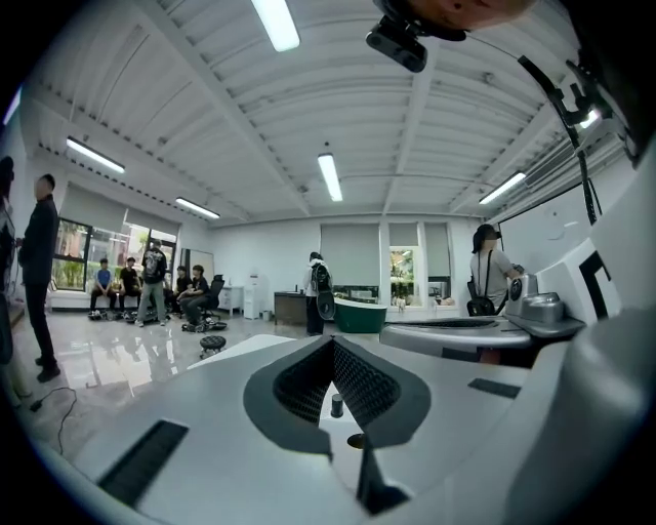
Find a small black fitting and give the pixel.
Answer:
[336,405]

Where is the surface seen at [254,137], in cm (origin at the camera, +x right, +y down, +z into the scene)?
(-95.2, -153.7, 153.0)

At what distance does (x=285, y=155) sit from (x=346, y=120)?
1062 millimetres

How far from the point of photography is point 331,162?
71.60 inches

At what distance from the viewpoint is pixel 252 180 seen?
263.8cm

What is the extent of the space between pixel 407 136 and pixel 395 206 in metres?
2.166

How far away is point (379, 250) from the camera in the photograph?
12.543ft

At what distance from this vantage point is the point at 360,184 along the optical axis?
2.829m

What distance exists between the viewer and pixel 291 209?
397.4 cm

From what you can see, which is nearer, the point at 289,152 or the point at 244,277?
the point at 289,152

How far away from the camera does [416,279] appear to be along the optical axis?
3592 mm

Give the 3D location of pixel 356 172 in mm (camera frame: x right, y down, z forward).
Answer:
(451, -1538, 2495)

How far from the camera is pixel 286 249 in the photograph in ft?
13.548

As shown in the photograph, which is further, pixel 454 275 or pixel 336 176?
pixel 454 275

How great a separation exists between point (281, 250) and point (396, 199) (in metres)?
3.208

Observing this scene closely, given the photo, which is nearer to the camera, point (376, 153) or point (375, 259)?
point (376, 153)

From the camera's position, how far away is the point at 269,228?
4.276 meters

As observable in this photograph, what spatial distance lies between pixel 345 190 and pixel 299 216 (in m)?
1.482
